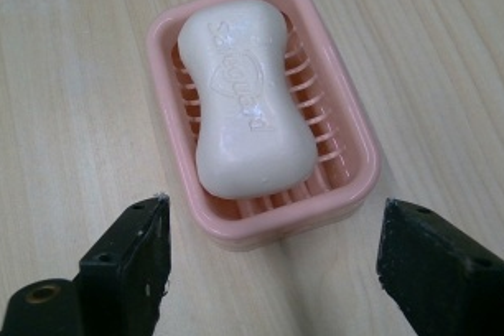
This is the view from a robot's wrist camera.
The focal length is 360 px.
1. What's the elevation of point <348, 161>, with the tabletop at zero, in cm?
2
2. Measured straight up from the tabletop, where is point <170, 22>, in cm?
3
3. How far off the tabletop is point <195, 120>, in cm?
3
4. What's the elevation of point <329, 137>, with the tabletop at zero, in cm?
2
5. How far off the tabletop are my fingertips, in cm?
7
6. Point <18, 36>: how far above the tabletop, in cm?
0
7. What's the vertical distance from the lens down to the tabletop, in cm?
18
